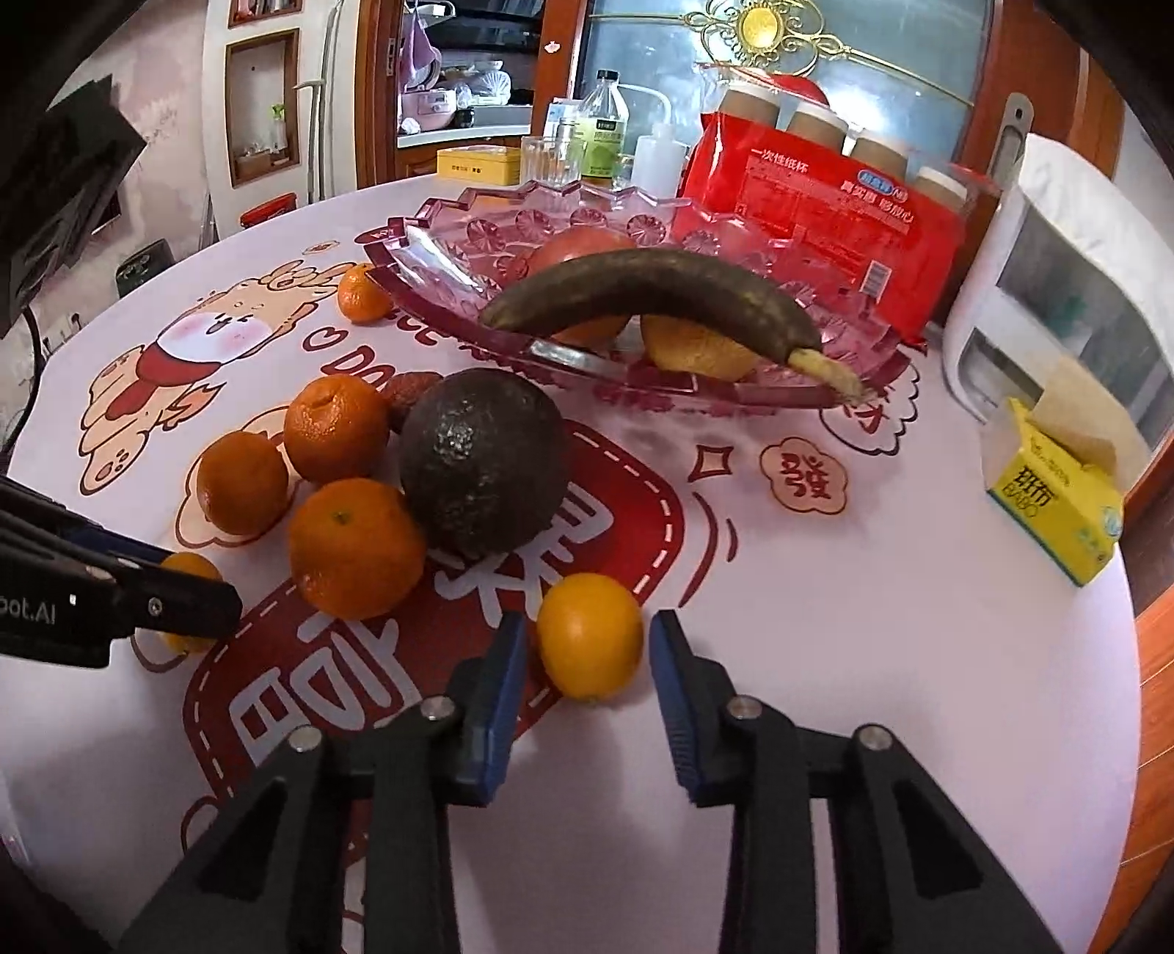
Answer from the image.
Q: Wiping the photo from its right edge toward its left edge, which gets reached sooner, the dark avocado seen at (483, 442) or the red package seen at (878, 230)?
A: The red package
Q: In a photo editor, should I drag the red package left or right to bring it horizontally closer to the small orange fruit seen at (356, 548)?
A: Left
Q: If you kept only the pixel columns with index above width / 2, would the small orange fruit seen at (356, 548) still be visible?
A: No
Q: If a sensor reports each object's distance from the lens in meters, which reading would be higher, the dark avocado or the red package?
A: The red package
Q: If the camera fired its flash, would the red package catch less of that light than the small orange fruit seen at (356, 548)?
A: Yes
